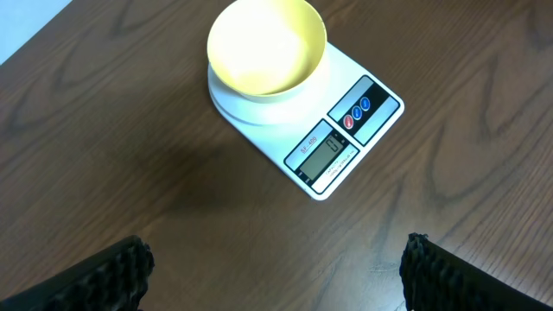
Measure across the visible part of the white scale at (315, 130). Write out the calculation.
Actual span: about 15.0 cm
Edge pixels: (256, 145), (340, 52)
Apparent span = sqrt((340 - 256)^2 + (145 - 52)^2) = 125 px
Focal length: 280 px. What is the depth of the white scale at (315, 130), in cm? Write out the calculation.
Depth = focal length * actual span / apparent span = 280 * 15.0 / 125 = 33.6 cm
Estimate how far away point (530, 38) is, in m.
0.343
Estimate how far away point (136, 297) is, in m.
0.094
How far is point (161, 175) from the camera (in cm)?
34.0
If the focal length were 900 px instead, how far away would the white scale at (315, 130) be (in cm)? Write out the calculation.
Depth = focal length * actual span / apparent span = 900 * 15.0 / 125 = 108.0 cm
